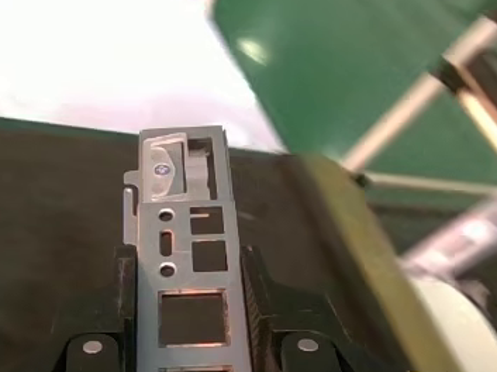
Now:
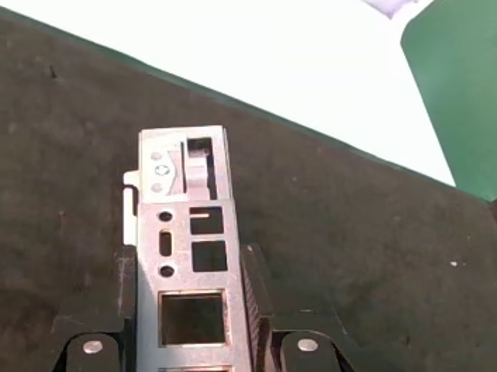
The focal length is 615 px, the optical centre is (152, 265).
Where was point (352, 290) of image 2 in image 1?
hidden
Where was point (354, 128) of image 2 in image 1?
[177, 106]
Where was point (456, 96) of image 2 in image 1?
[295, 37]
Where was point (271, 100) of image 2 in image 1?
[97, 98]
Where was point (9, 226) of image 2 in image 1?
out of view
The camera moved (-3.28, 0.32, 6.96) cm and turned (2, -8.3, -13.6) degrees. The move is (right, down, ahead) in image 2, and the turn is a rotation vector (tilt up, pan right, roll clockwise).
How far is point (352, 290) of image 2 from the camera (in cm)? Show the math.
Same point in image 1: hidden, so can't triangulate
Depth: about 25.2 cm
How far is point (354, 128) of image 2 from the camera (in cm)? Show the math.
Same point in image 1: (177, 106)
Lens distortion: small
Without the rotation = (177, 106) rotated by (-2, 8.3, 13.6) degrees = (301, 147)
Disparity in x = 301 - 354 = -53 px
Pixels from centre = 301 - 152 = 149 px
Depth = (focal length * move right - pixels from centre * move ahead) / disparity = (615 * (-3.28) - 149 * 6.96) / (-53) = (-2017.2 - 1037.04) / (-53) = -3054.24 / (-53) = 57.6 cm
